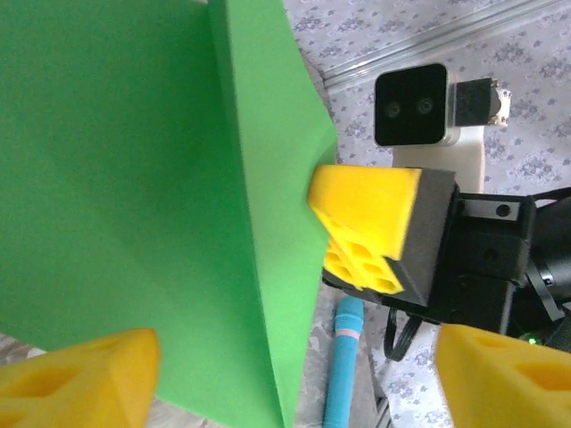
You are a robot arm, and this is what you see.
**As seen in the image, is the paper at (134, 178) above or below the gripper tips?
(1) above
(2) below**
(1)

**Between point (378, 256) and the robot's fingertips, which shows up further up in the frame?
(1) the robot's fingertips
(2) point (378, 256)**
(2)

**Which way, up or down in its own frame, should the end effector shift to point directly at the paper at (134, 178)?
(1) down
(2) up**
(2)

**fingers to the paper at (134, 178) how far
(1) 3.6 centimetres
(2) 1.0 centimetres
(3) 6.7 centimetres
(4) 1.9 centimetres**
(3)

